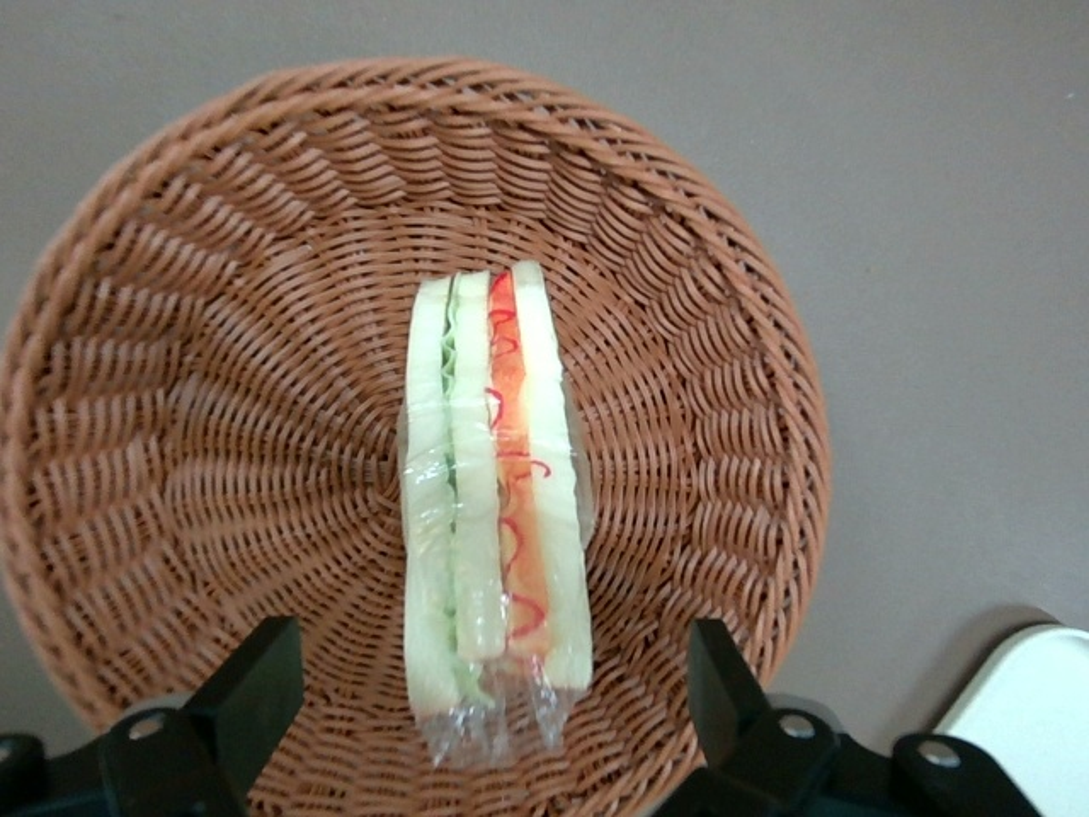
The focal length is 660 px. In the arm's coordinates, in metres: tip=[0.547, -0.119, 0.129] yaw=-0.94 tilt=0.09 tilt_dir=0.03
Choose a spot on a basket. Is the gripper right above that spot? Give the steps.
Basket: pixel (205, 341)
Going straight down, the gripper lands at: (500, 623)
Offset right in the image ≈ -0.118 m
Offset up in the image ≈ 0.074 m
Image right, in the arm's axes = (cos(yaw), sin(yaw)) = (cos(-0.94), sin(-0.94)) = (0.590, -0.808)
Image up, in the arm's axes = (-sin(yaw), cos(yaw)) = (0.808, 0.590)
Move = offset right × image right + offset up × image up = -0.118 × (0.590, -0.808) + 0.074 × (0.808, 0.590) = (-0.010, 0.139) m
New position = tip + move = (0.547, -0.119) + (-0.010, 0.139) = (0.537, 0.020) m
Length of the move = √((-0.010)² + 0.139²) = 0.139 m
Lined up (within 0.02 m)? 0.139 ≥ 0.02, so no
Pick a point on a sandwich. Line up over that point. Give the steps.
Sandwich: pixel (494, 509)
Going straight down, the gripper lands at: (500, 623)
Offset right in the image ≈ -0.002 m
Offset up in the image ≈ 0.025 m
Image right, in the arm's axes = (cos(yaw), sin(yaw)) = (cos(-0.94), sin(-0.94)) = (0.590, -0.808)
Image up, in the arm's axes = (-sin(yaw), cos(yaw)) = (0.808, 0.590)
Move = offset right × image right + offset up × image up = -0.002 × (0.590, -0.808) + 0.025 × (0.808, 0.590) = (0.019, 0.016) m
New position = tip + move = (0.547, -0.119) + (0.019, 0.016) = (0.566, -0.103) m
Length of the move = √(0.019² + 0.016²) = 0.025 m
Lined up before the move (within 0.02 m)? 0.025 ≥ 0.02, so no
